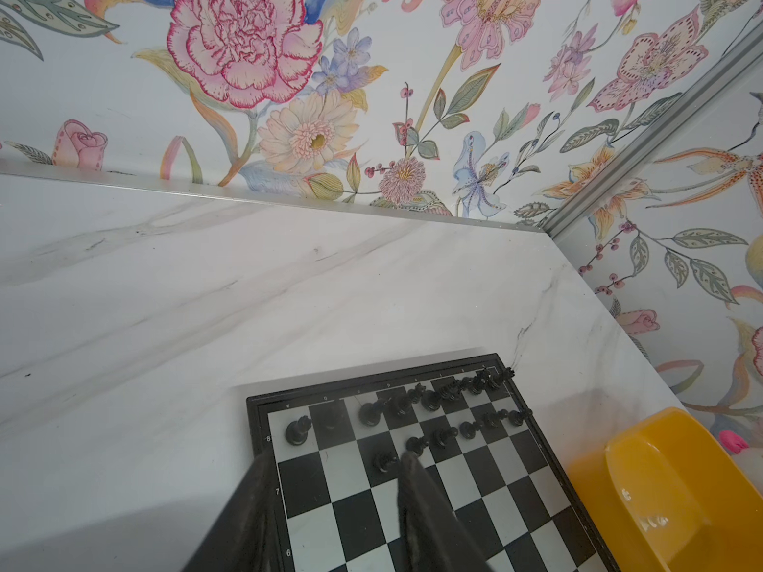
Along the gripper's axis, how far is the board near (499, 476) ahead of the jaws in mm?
146 mm
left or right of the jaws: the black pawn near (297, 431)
left
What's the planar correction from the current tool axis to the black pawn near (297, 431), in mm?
28 mm left, then 122 mm down
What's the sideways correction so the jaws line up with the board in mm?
162 mm right
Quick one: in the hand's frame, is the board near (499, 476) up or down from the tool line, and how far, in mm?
211 mm down
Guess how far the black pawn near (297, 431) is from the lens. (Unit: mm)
256 mm
